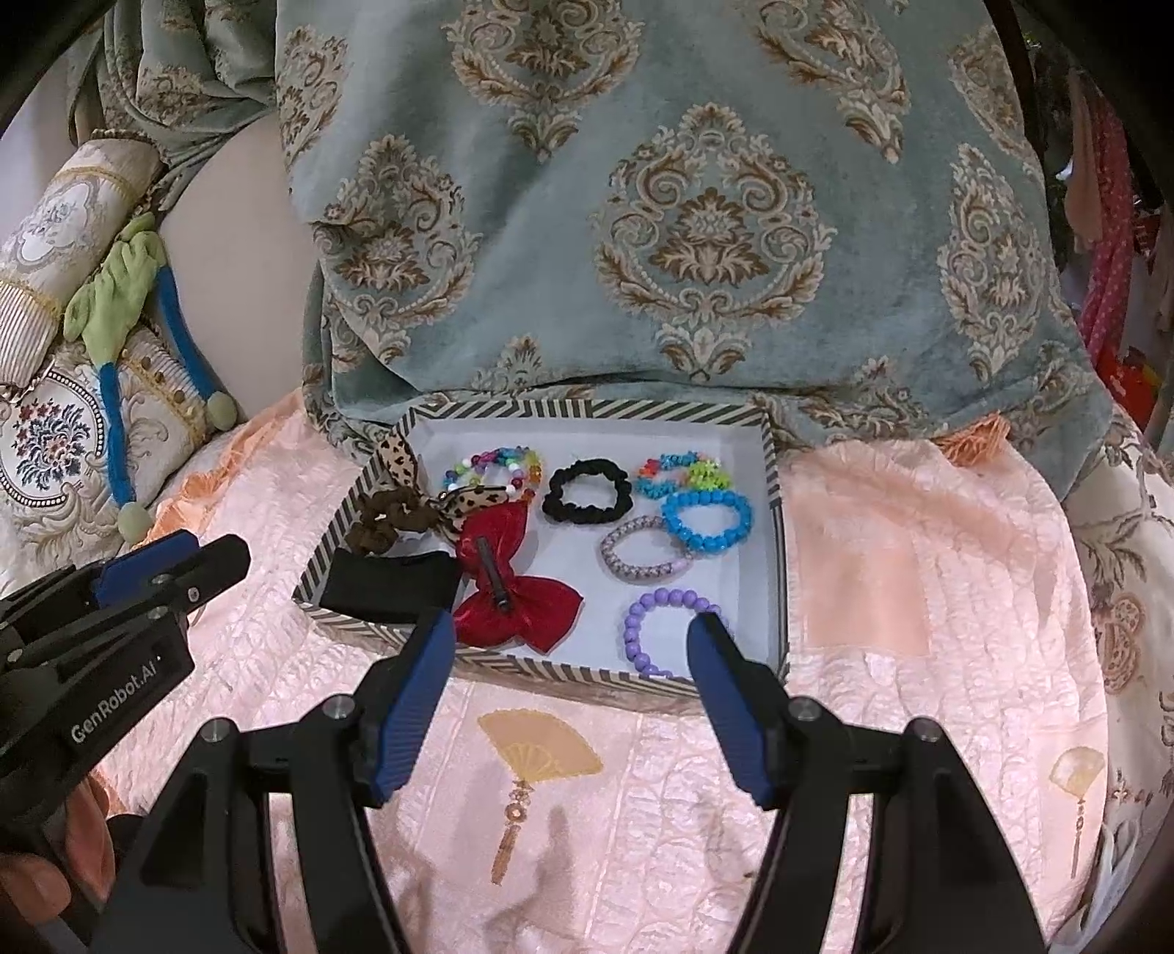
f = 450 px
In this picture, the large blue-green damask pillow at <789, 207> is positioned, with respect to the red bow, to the right.
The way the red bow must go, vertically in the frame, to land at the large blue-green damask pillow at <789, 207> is up.
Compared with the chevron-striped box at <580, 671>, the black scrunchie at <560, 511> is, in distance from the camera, farther.
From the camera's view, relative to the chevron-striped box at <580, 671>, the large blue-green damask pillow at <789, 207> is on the right.
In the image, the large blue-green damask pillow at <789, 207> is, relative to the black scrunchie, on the right.
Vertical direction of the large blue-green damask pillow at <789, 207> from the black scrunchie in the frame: up
